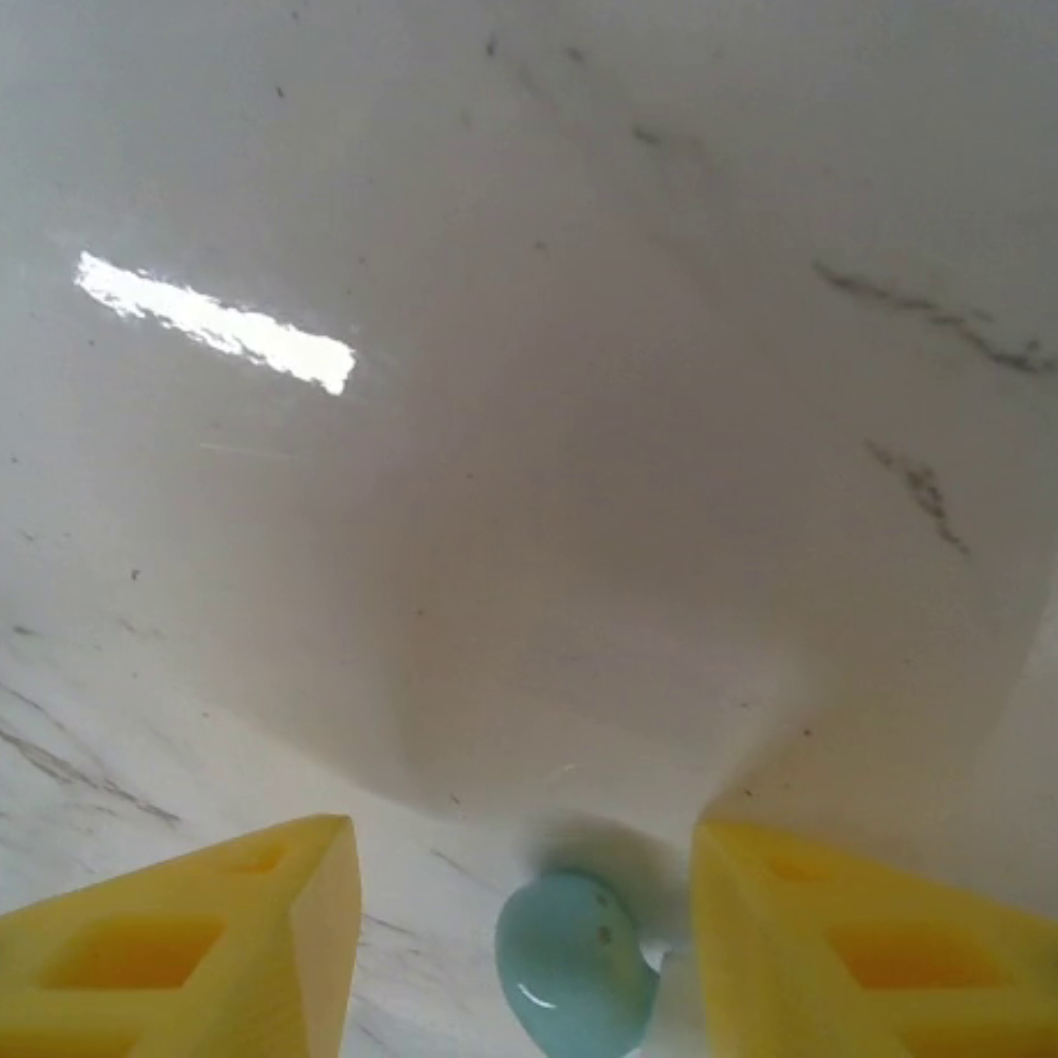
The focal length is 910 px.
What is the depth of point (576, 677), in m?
0.082
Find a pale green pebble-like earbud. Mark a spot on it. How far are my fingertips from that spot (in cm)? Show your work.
Where the fingertips would meet: pixel (526, 857), depth ≈ 9.3 cm
Pale green pebble-like earbud: pixel (576, 976), depth ≈ 9.2 cm
Forward = object depth − fingertip depth = 9.2 − 9.3 = -0.1 cm
Right of the fingertips ≈ 0.5 cm
Down from the fingertips ≈ 1.2 cm
Distance = √(forward² + right² + down²) = √((-0.1)² + 0.5² + 1.2²) = 1.3 cm
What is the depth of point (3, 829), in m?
0.122
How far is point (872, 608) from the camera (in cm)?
7.1
